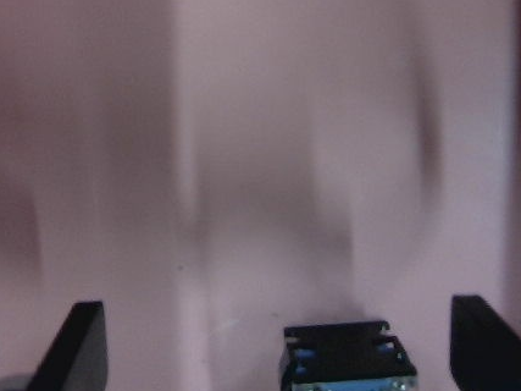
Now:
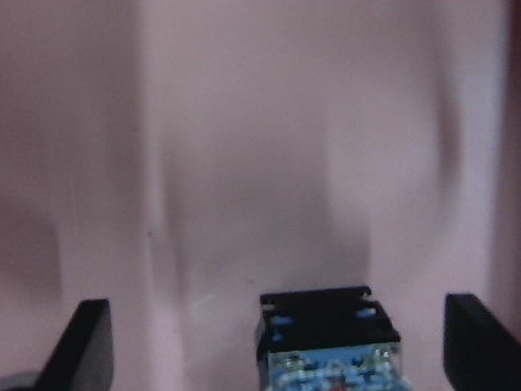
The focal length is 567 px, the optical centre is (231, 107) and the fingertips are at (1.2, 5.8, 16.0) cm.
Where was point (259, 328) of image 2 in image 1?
[283, 359]
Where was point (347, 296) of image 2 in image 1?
[366, 330]
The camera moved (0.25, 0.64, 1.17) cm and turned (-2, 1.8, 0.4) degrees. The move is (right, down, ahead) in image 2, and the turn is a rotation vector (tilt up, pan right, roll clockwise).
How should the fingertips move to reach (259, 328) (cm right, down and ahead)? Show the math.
Match in image 1: (283, 359)
Lens distortion: small
With the camera's turn undone = (283, 359) rotated by (2, -1.8, -0.4) degrees = (266, 335)
Disparity in x = 266 - 259 = 7 px, too small to triangulate
Depth by eye ≈ 13.9 cm
Right of the camera = (x - centre x) · depth / focal length = (259 - 231) · 13.9 / 567 = 0.7 cm
Down from the camera = (y - centre y) · depth / focal length = (328 - 107) · 13.9 / 567 = 5.4 cm
Offset = (right, down, depth) - fingertips = (0.7, 5.4, 13.9) - (1.2, 5.8, 16.0) = (-0.5, -0.4, -2.1) cm
Would closing now pinch that exact spot? yes
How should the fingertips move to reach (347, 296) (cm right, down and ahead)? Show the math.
Match in image 1: (366, 330)
Lens distortion: small
With the camera's turn undone = (366, 330) rotated by (2, -1.8, -0.4) degrees = (347, 305)
Disparity in y = 305 - 296 = 9 px, too small to triangulate
Depth by eye ≈ 14.6 cm
Right of the camera = (x - centre x) · depth / focal length = (347 - 231) · 14.6 / 567 = 3.0 cm
Down from the camera = (y - centre y) · depth / focal length = (296 - 107) · 14.6 / 567 = 4.9 cm
Offset = (right, down, depth) - fingertips = (3.0, 4.9, 14.6) - (1.2, 5.8, 16.0) = (1.8, -0.9, -1.4) cm
Would closing now pinch that exact spot? maybe
